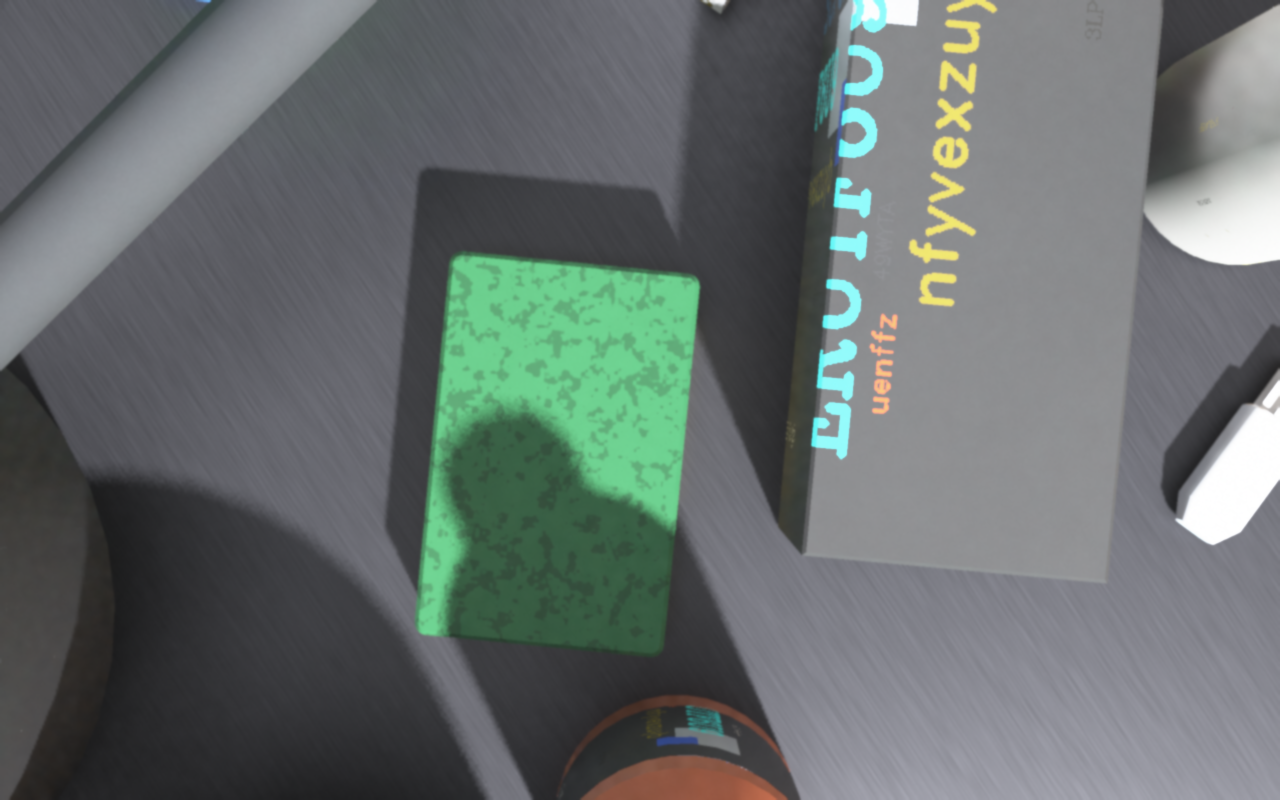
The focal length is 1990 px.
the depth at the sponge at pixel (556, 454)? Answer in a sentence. It's about 459 mm away.
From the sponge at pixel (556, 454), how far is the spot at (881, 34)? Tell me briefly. Close to 122 mm.
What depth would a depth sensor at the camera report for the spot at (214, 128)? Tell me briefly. Around 377 mm.
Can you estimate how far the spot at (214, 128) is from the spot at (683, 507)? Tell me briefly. Around 161 mm, point to point.
